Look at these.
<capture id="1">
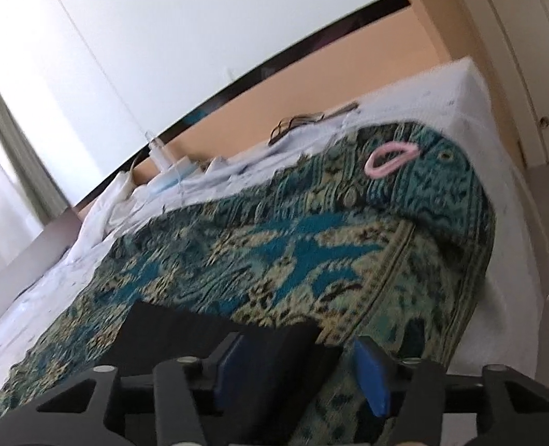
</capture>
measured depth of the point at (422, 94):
0.452 m.
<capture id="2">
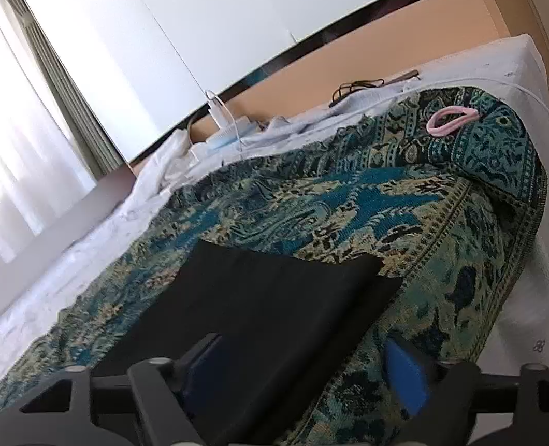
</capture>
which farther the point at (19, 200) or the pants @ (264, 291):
The point at (19, 200).
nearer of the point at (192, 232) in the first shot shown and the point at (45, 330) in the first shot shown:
The point at (192, 232) in the first shot shown.
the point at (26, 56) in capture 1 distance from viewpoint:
1.107 m.
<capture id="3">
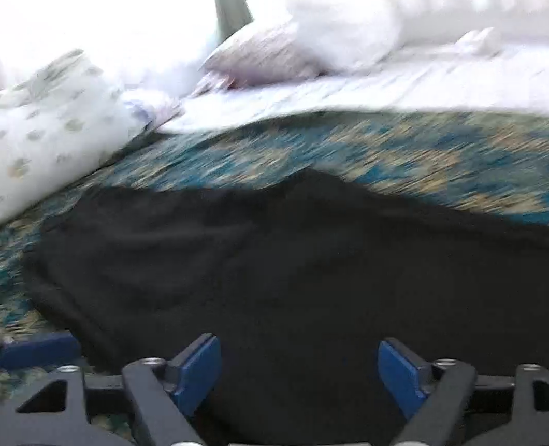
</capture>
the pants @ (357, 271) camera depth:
0.265 m.
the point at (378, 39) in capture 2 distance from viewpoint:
0.640 m.
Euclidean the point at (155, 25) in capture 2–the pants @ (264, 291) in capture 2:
1.019 m.
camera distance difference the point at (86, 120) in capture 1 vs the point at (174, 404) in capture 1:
1.047 m.
